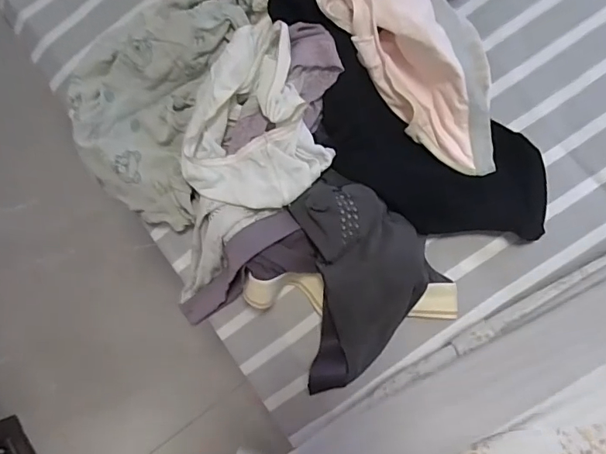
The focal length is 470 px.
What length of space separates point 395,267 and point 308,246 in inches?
3.25

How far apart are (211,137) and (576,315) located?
34.9 centimetres

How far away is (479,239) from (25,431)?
102.1cm

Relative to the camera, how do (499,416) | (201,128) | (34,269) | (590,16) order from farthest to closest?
(34,269) → (590,16) → (201,128) → (499,416)

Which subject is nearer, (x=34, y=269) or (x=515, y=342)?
(x=515, y=342)

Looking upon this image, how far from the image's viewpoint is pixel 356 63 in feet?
1.46

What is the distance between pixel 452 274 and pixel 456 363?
0.313 feet

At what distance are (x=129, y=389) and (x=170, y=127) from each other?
75.0 centimetres

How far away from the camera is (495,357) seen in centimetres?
39.4

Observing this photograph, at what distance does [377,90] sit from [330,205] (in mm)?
127

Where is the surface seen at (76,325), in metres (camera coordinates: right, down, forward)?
(-0.495, 0.214, 1.036)

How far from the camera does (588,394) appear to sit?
0.38m

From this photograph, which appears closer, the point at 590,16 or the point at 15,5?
the point at 590,16

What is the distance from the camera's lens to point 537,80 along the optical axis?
0.49 metres

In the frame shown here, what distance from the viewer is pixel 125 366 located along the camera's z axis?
3.383 feet

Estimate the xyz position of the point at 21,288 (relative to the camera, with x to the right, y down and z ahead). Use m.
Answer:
(-0.624, 0.136, 1.051)

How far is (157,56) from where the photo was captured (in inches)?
18.87

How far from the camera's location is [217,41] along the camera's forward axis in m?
0.47

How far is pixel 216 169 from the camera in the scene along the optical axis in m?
0.44

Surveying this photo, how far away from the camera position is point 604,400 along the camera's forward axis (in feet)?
1.25

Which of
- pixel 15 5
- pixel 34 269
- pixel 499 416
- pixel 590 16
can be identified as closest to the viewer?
pixel 499 416

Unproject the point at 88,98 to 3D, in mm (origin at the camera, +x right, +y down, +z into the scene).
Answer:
(-220, -132, 487)

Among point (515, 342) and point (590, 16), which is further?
point (590, 16)
